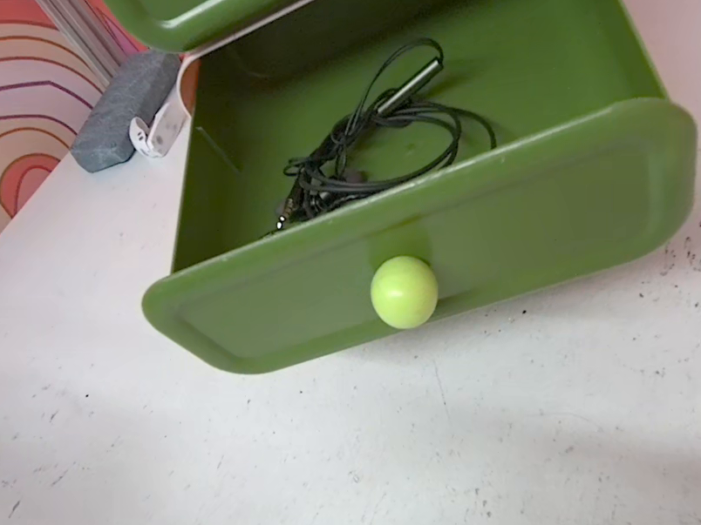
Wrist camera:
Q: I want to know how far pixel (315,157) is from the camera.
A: 31.2 cm
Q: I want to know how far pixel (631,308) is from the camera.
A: 27.2 cm
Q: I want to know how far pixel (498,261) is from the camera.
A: 21.5 cm
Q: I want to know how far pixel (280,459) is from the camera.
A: 31.5 cm
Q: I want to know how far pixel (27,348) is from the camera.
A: 51.2 cm
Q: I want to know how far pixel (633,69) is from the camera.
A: 21.0 cm
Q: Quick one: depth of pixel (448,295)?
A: 22.9 cm
